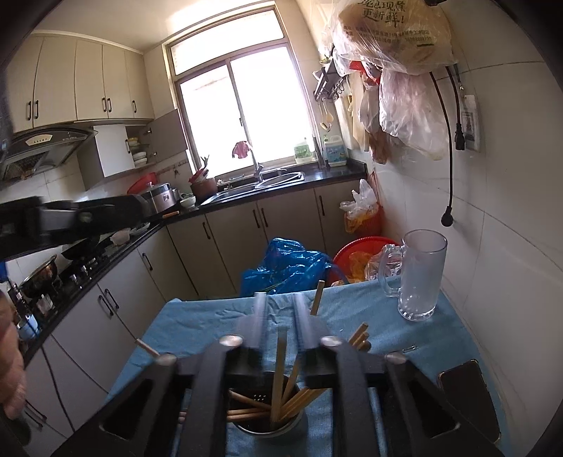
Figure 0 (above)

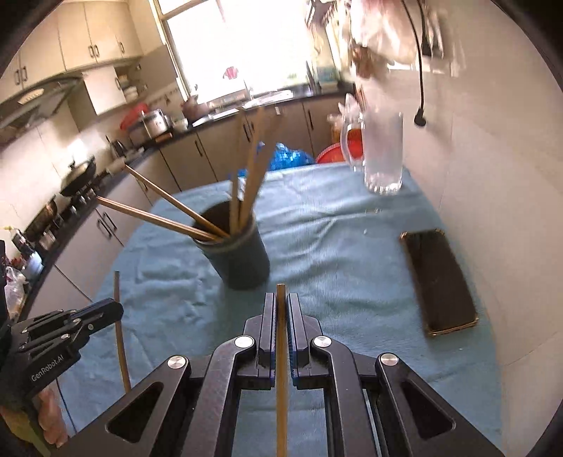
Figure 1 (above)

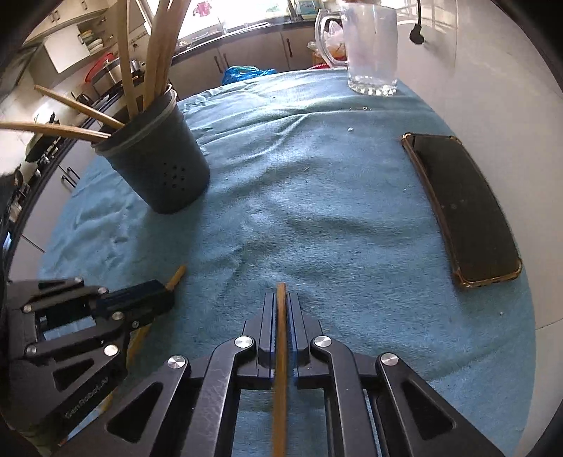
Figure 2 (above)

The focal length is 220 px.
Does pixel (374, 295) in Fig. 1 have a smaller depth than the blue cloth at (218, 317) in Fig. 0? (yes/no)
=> Yes.
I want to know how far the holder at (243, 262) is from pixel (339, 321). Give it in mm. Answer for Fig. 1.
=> 134 millimetres.
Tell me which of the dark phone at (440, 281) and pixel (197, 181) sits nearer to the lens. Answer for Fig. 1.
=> The dark phone at (440, 281).
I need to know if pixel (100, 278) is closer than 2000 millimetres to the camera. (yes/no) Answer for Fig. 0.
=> Yes.
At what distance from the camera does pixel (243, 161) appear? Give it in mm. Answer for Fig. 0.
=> 1832 millimetres.
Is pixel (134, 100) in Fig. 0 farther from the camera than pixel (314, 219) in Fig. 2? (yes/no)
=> Yes.
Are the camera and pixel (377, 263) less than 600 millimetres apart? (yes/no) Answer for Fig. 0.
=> No.
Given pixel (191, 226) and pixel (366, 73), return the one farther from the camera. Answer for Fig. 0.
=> Pixel (191, 226).
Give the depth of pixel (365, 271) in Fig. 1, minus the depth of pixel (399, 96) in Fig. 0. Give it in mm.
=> -99 millimetres.
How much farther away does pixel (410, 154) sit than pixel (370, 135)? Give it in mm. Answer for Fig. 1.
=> 261 millimetres.
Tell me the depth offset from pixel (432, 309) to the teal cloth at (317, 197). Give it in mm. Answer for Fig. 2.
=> 58 millimetres.
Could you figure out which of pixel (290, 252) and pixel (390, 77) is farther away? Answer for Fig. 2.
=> Pixel (390, 77).
